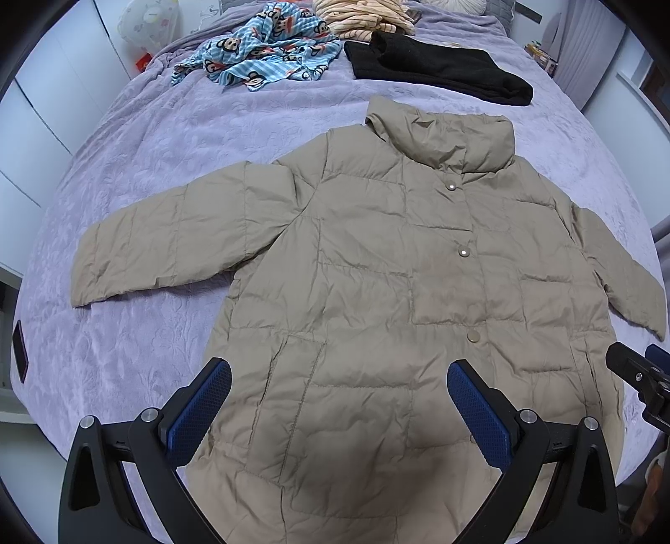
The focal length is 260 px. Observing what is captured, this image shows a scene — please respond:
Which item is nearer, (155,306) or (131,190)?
(155,306)

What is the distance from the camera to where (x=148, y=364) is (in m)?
0.250

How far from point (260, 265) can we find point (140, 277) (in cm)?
17.5

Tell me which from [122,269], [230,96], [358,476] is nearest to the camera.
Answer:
[358,476]

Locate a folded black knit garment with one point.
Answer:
(436, 66)

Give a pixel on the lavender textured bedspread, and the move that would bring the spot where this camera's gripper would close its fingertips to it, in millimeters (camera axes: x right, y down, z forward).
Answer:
(167, 137), offset (-359, -350, 267)

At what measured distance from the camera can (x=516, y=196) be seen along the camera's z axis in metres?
0.293

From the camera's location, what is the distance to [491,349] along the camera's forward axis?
23.1 centimetres

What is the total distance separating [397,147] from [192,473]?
1.543ft

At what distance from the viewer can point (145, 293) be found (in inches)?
11.19

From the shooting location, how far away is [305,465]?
0.192 meters

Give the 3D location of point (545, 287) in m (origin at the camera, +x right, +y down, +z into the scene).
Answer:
(0.263, 0.002, 0.247)

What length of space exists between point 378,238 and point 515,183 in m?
0.243

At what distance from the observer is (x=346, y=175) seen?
29.2 cm

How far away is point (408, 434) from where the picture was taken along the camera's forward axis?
7.78 inches

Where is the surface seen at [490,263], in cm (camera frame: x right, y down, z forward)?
(18.1, -2.7, 26.6)

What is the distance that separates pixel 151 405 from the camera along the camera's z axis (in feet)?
0.757

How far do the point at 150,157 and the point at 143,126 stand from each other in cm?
16.4
